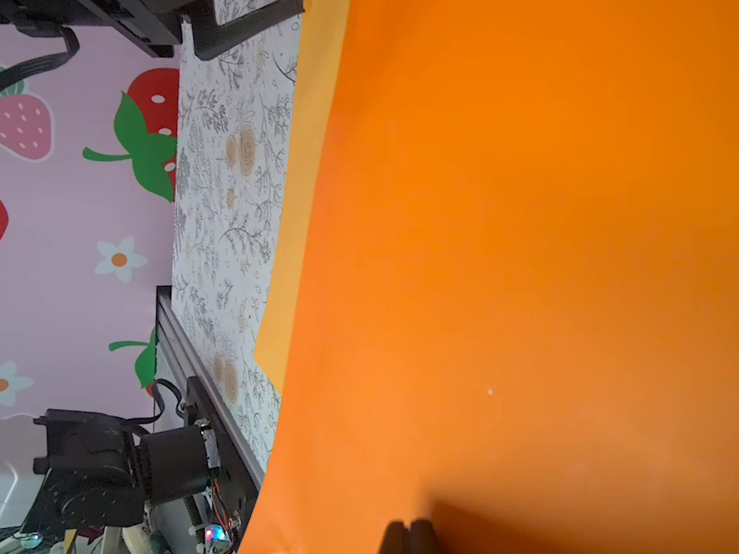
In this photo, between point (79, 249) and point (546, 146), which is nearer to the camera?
point (546, 146)

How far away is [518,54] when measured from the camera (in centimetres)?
7.3

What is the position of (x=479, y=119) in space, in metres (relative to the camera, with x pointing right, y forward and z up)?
(0.020, 0.079, 0.026)

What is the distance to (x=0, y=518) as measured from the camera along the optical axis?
335mm

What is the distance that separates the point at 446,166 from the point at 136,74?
2.113 feet

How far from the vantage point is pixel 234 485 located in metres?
0.405

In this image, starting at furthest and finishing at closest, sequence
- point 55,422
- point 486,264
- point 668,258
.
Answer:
point 55,422, point 486,264, point 668,258

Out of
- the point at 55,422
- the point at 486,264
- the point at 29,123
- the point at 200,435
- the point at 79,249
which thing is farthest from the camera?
the point at 79,249

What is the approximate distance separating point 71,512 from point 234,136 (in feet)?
1.024

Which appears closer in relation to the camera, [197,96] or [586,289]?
[586,289]

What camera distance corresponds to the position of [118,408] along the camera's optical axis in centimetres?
73.4

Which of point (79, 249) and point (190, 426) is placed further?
point (79, 249)

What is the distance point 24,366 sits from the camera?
646 mm

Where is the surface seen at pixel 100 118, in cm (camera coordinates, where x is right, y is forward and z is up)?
(-33.4, 60.3, 18.6)

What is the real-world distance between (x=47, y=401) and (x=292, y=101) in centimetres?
61.1

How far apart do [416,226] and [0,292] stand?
69.7 centimetres

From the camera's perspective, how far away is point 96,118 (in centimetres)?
60.1

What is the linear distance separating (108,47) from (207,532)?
0.538 m

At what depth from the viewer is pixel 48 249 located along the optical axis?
61.9 centimetres

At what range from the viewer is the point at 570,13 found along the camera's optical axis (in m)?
0.066

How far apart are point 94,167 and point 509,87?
0.666 metres

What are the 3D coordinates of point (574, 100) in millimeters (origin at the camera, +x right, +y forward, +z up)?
(31, 64, 24)

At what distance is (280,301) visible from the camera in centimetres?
33.7
